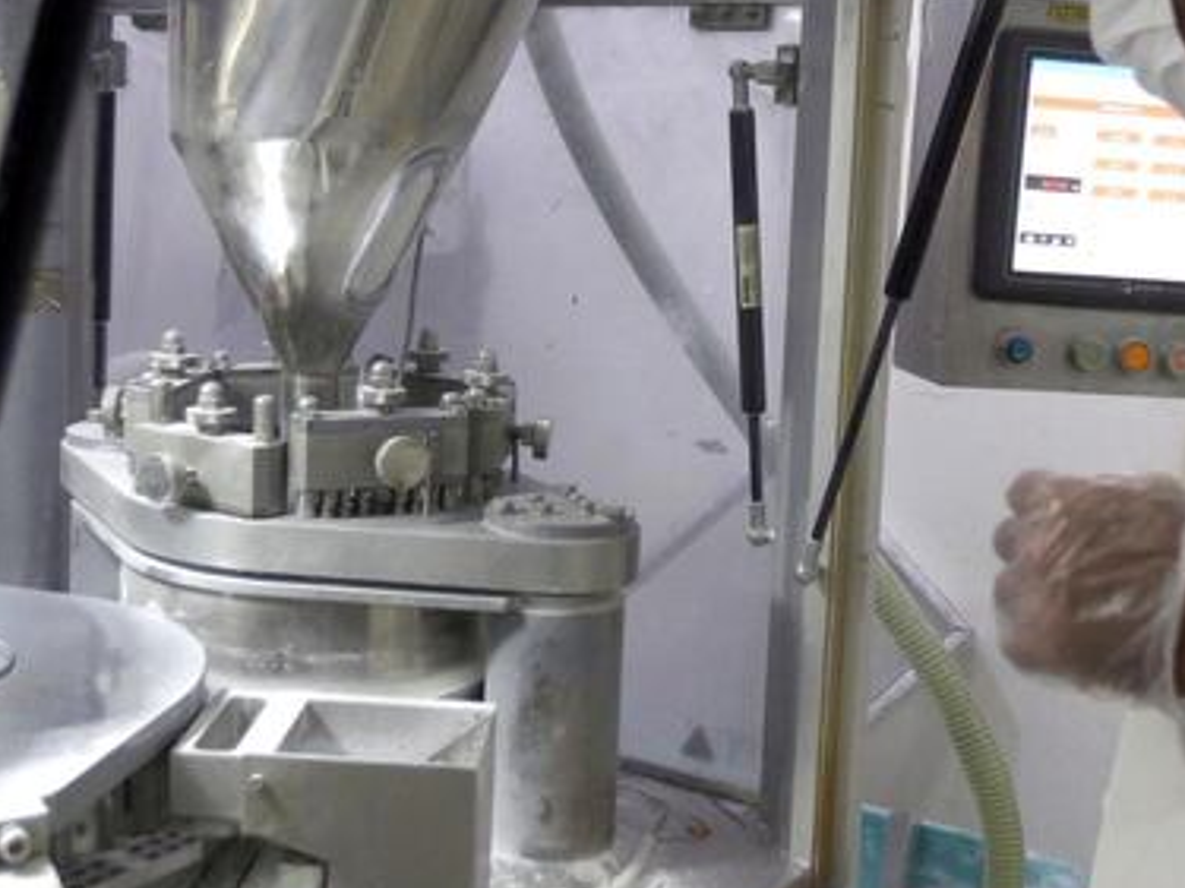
From the viewpoint of this photo, the transparent plastic glove at (1104, 579) is 2.9 feet away.
The actual distance between the transparent plastic glove at (1104, 579) and the green corrugated hose at (981, 797) is close to 2.9 feet.
